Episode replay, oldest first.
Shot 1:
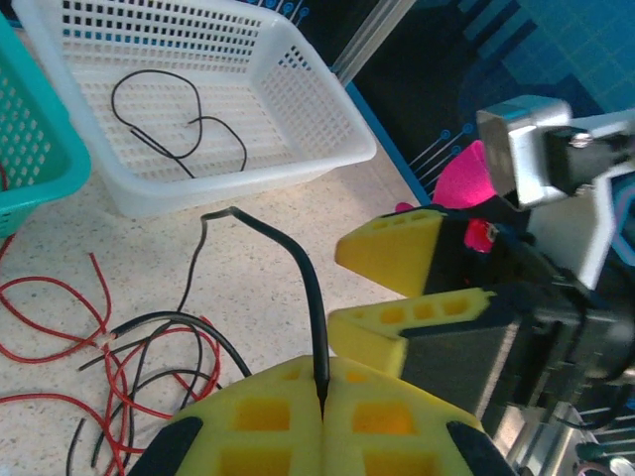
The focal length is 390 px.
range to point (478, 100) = 67 centimeters
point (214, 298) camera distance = 39 centimeters
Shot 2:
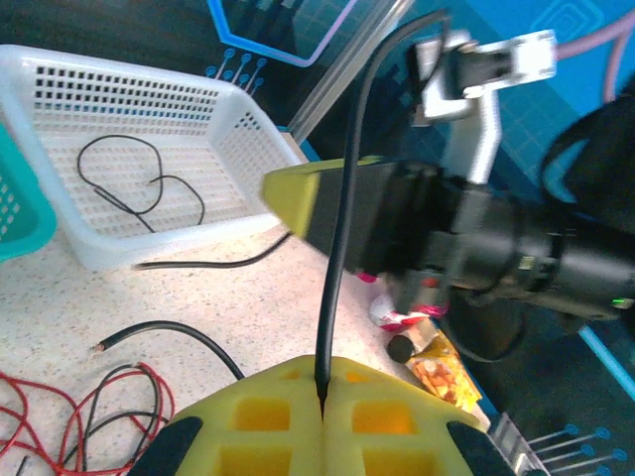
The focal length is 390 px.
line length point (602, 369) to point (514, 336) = 13 centimeters
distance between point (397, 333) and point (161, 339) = 39 centimeters
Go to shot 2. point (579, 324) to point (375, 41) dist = 70 centimeters
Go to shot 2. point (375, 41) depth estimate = 75 centimeters
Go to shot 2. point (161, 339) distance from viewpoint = 41 centimeters
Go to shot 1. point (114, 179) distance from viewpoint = 28 centimeters
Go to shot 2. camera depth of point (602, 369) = 60 centimeters
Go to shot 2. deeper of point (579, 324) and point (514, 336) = point (514, 336)
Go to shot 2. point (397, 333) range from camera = 65 centimeters
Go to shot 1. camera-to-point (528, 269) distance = 16 centimeters
